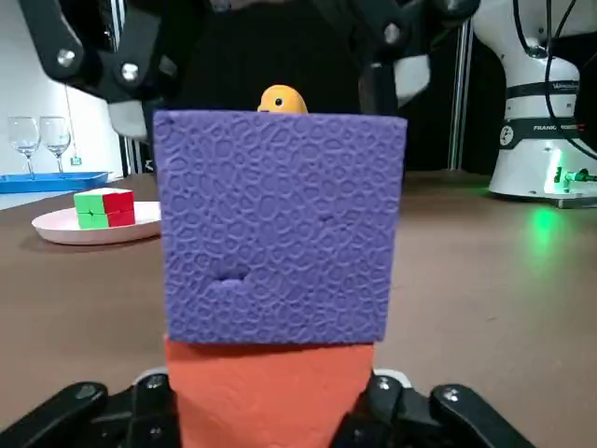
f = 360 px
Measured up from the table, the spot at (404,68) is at 5.7 in.
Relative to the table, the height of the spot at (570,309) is 0.0 in.
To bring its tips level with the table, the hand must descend 1.2 in.
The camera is 4.6 in above the table.
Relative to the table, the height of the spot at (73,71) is 5.5 in.
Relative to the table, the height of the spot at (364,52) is 6.0 in.
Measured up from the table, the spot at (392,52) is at 5.9 in.
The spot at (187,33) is 6.4 in above the table.
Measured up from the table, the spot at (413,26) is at 6.3 in.
